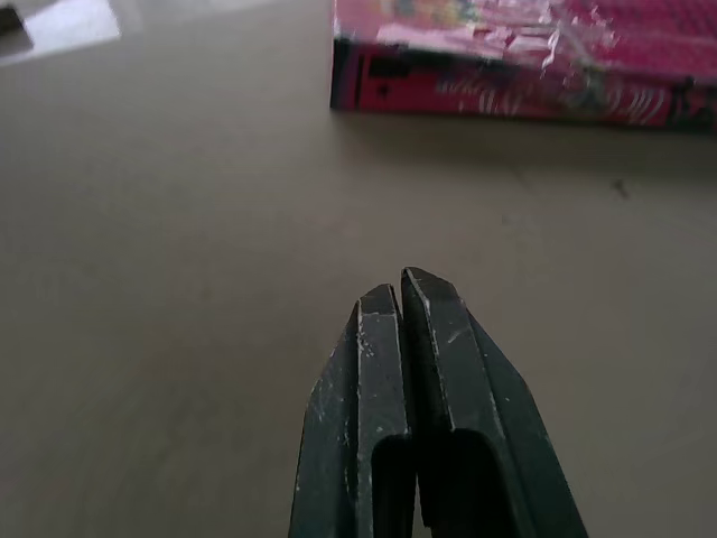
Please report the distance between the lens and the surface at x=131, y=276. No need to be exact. The surface at x=131, y=276 sits about 119 millimetres away.
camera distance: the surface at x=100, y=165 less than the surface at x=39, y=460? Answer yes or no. No.
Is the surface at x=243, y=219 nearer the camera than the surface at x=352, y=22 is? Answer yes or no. Yes.
